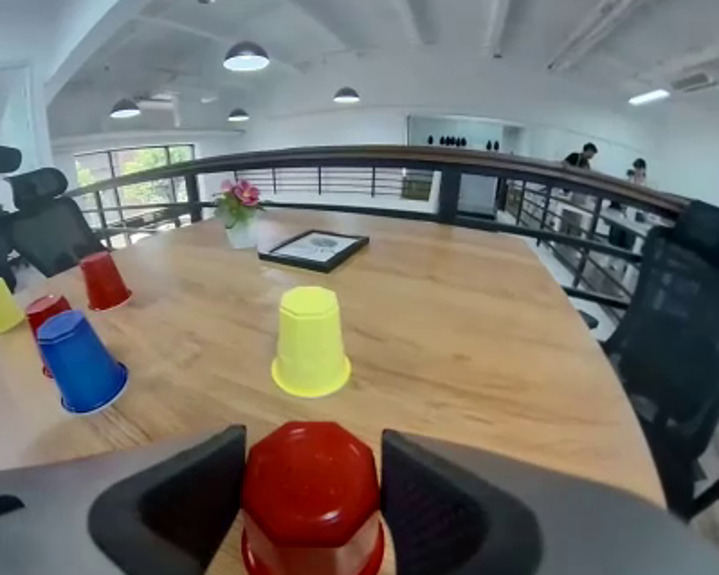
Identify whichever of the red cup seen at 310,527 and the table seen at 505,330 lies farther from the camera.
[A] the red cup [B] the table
[B] the table

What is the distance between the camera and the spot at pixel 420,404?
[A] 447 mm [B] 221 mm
[B] 221 mm

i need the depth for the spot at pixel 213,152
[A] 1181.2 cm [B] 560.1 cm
[B] 560.1 cm

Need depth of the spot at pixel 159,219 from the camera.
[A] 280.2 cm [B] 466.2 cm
[B] 466.2 cm

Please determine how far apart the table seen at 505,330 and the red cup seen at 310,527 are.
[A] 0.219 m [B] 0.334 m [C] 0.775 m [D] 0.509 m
[B] 0.334 m

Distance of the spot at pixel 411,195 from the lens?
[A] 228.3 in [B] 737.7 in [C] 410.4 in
[A] 228.3 in

